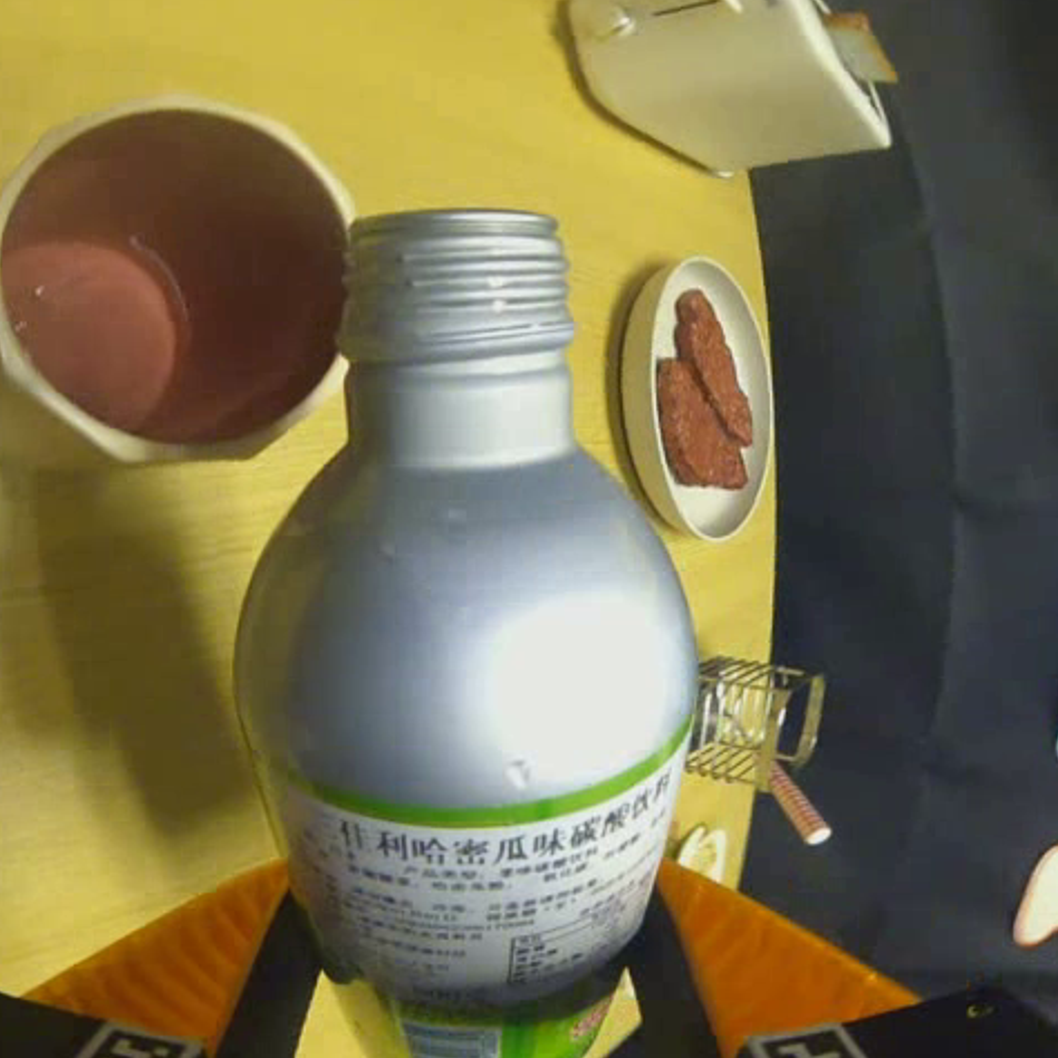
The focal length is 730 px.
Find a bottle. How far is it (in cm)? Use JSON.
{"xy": [460, 623], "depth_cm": 7.6}
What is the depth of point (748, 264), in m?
0.561
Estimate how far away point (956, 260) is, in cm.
55.5
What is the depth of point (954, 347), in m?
0.585
